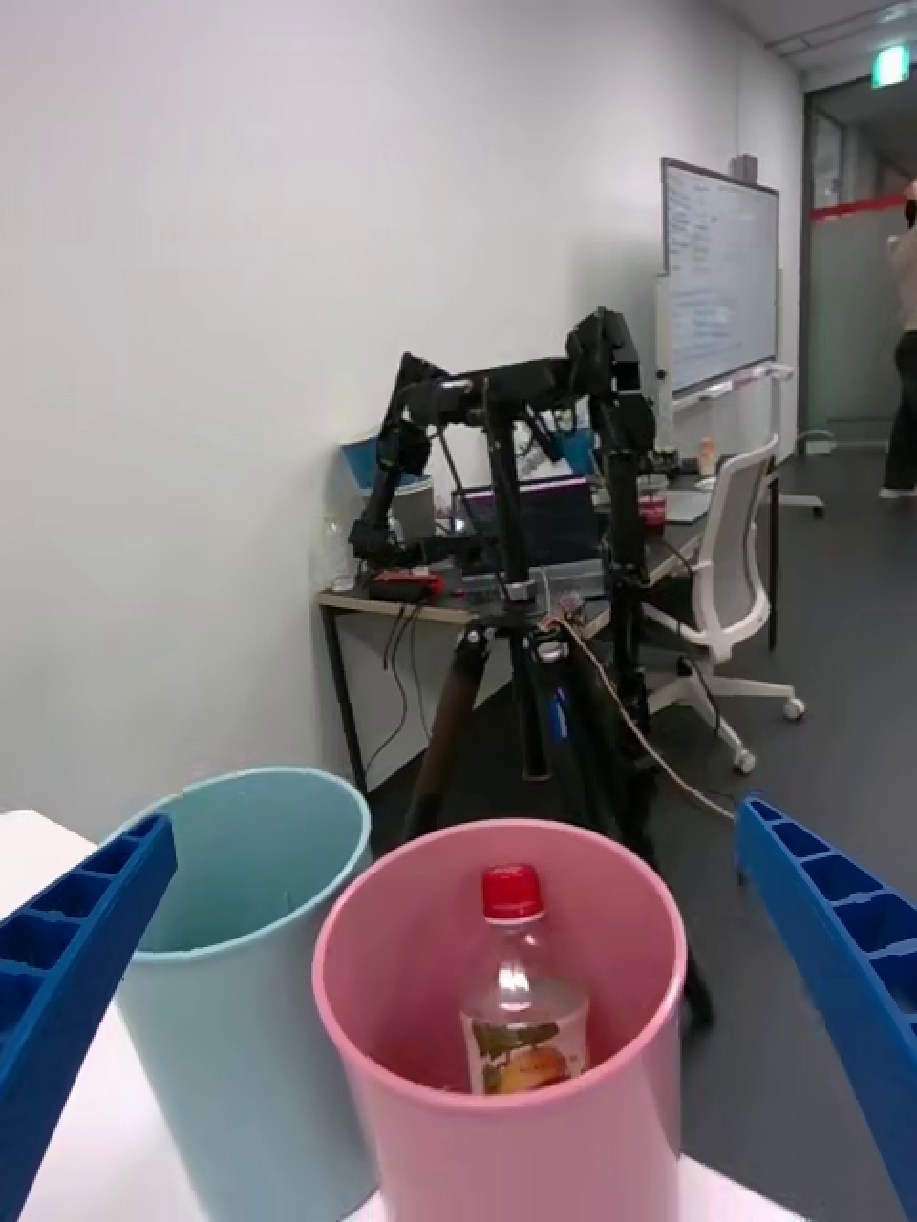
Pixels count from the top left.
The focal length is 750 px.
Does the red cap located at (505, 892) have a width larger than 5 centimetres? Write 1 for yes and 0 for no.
0

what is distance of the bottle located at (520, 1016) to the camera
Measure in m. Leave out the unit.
0.360

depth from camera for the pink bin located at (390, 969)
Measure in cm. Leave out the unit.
39.2

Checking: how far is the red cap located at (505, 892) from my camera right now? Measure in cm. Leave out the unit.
38.9

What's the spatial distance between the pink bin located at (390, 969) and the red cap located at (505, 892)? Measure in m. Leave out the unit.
0.073

